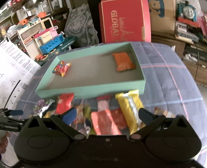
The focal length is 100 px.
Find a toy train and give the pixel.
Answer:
(187,11)

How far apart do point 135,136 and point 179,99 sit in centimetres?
27.0

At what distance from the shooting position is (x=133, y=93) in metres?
0.25

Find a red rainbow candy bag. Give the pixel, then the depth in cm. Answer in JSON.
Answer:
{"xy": [61, 68], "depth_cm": 40.3}

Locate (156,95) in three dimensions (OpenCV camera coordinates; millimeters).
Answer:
(148, 30, 260)

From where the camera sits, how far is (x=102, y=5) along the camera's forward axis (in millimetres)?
489

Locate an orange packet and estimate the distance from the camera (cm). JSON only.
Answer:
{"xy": [123, 63], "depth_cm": 34.7}

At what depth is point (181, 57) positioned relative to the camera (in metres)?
0.58

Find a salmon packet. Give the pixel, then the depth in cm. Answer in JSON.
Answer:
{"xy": [104, 122], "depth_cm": 20.1}

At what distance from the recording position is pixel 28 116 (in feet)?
0.93

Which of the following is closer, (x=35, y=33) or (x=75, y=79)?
(x=75, y=79)

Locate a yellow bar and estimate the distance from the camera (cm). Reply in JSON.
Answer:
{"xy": [129, 107], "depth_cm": 21.7}

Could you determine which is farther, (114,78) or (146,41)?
(146,41)

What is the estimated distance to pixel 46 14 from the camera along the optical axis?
0.75 metres

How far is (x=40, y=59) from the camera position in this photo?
74.1cm

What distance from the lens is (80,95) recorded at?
0.29m

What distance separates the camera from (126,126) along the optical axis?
0.21 meters

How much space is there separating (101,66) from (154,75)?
0.21m

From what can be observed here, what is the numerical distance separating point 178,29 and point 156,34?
7.69 inches

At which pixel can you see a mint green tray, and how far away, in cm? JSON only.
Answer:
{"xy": [90, 91], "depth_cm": 27.0}

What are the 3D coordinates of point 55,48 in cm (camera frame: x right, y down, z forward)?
(-54.7, -38.7, 84.8)

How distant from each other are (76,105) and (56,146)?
255mm
